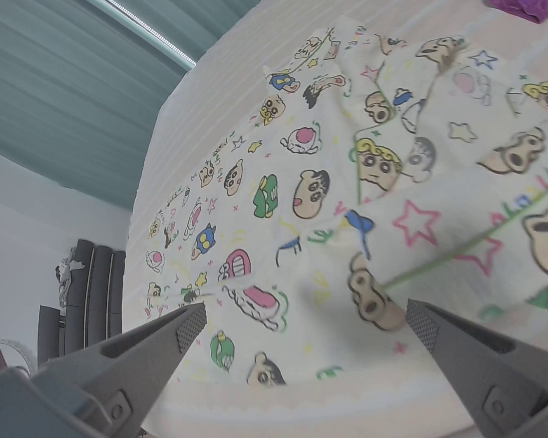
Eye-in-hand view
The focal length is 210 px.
### For this image, determine the depth of the point at <357, 365>.
113 millimeters, roughly.

### For this image, determine the depth of the point at <179, 269>.
313 millimeters, roughly.

### For this image, determine the depth of the point at <111, 222>.
1872 millimeters, roughly.

### For this image, determine the depth of the point at <332, 310>.
130 millimeters, roughly.

### For this image, determine the depth of the point at <397, 361>.
101 millimeters, roughly.

### For this image, determine the depth of the point at <210, 275>.
248 millimeters, roughly.

### Can you tell how far the point at <165, 319> is from the camera?
It's roughly 71 millimeters from the lens.

